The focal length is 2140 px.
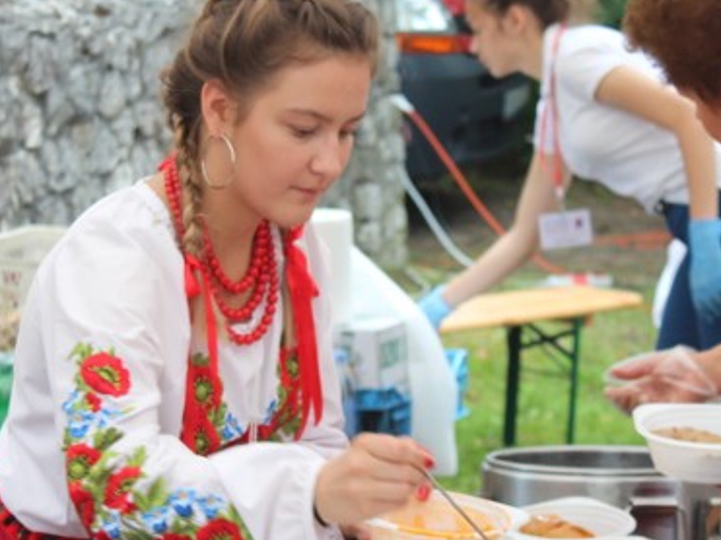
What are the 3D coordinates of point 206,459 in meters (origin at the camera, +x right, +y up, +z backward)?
(-0.18, -0.22, -2.49)

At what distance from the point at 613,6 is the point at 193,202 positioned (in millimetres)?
8261

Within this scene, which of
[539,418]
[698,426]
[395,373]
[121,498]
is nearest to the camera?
[121,498]

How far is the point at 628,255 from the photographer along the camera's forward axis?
32.0 feet

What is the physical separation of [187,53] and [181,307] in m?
0.33

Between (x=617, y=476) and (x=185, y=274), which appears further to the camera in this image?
(x=617, y=476)

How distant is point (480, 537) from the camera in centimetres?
260

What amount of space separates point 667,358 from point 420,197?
22.2 ft

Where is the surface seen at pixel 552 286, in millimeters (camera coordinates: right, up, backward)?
(593, -51, -6632)

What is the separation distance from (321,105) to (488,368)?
5.46 meters

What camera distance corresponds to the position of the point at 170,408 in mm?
2625

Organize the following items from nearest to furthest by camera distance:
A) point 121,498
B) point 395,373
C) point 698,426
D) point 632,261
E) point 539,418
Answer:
1. point 121,498
2. point 698,426
3. point 395,373
4. point 539,418
5. point 632,261

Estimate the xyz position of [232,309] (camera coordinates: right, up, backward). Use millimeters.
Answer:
(-162, -50, -2703)

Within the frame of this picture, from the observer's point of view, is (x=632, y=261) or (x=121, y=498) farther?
(x=632, y=261)

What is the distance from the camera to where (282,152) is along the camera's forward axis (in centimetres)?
261

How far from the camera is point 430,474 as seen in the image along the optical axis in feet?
8.08

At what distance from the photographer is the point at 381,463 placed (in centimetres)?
240

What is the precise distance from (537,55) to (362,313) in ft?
3.45

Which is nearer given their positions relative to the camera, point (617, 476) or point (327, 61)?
point (327, 61)

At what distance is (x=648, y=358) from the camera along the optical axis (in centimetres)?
356

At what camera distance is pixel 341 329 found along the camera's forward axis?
15.2 feet

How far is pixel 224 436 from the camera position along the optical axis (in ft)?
8.80

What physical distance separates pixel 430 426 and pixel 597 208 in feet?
19.8
